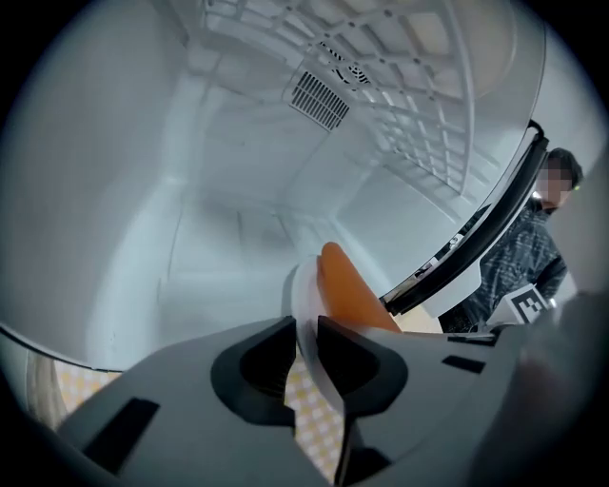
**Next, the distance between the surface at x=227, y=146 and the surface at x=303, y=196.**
about 14.6 centimetres

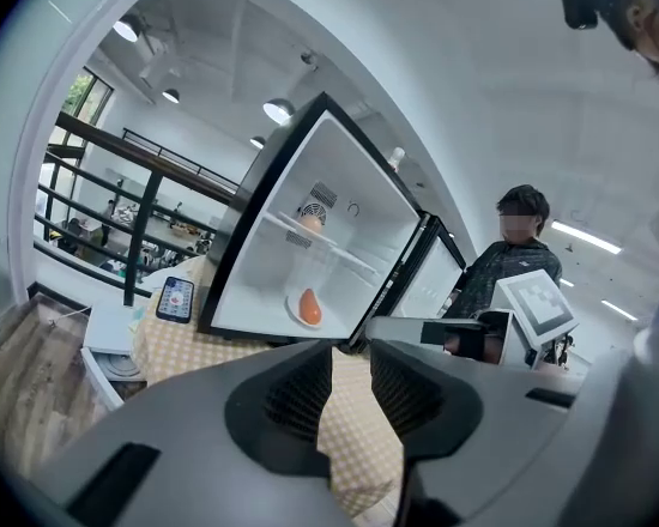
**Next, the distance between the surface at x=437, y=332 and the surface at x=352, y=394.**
about 35.9 centimetres

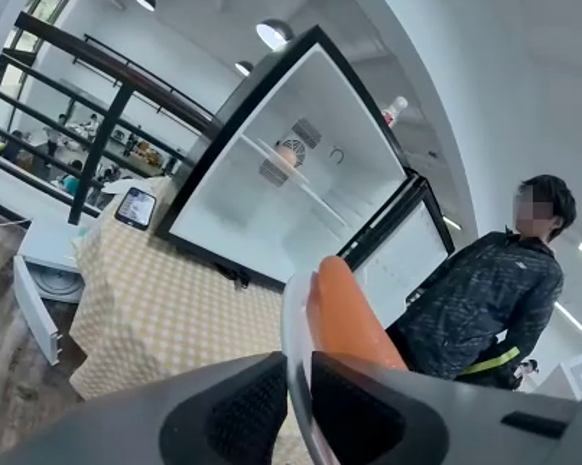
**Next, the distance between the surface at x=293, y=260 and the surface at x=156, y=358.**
about 47.0 centimetres

